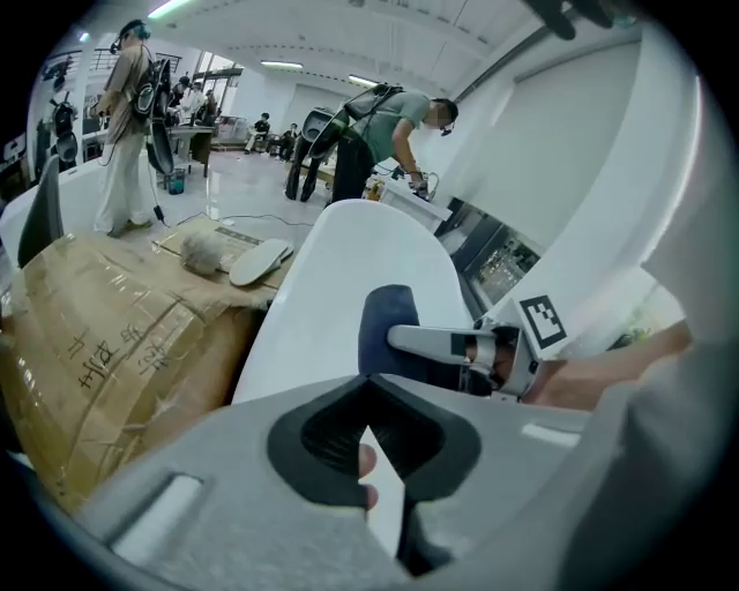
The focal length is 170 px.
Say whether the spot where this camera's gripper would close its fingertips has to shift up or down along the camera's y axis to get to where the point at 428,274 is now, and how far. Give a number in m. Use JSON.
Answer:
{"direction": "up", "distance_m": 0.155}

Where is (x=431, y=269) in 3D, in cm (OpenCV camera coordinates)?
(33.7, -12.7, 91.8)

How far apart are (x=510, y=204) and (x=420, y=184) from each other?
590 millimetres

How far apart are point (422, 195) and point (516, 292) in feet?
3.094

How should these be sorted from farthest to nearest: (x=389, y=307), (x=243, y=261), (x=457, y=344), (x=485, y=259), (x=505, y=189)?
(x=485, y=259) → (x=505, y=189) → (x=243, y=261) → (x=389, y=307) → (x=457, y=344)

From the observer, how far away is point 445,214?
1122 millimetres

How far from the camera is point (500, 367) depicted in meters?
0.130

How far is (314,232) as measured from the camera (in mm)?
575

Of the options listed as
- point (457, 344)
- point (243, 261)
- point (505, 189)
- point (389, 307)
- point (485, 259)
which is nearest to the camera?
point (457, 344)

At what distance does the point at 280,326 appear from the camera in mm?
346

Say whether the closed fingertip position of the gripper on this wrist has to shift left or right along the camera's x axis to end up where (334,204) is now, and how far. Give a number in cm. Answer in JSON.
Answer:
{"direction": "left", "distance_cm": 17.1}

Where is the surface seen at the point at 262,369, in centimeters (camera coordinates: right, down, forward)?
(-19.7, 14.3, 27.6)

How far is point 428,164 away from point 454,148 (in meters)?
0.798

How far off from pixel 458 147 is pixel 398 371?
7.074ft

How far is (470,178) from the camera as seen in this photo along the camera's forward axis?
1316mm

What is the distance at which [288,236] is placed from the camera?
5.232 feet

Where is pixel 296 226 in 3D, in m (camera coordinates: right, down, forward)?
(-0.806, -0.726, 1.764)

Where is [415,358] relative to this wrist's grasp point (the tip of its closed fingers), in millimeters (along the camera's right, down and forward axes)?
(38, 14, 59)

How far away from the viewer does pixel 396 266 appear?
3.266 feet

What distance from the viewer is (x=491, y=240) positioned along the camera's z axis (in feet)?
3.668

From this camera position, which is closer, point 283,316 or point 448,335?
point 448,335

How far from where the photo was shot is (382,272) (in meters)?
1.007

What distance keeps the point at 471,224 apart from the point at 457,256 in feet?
1.922

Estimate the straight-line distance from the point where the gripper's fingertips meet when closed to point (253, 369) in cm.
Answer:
27.3

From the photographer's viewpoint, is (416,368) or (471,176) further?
(471,176)

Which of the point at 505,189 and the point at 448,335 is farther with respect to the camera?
the point at 505,189

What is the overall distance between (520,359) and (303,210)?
8.183 ft
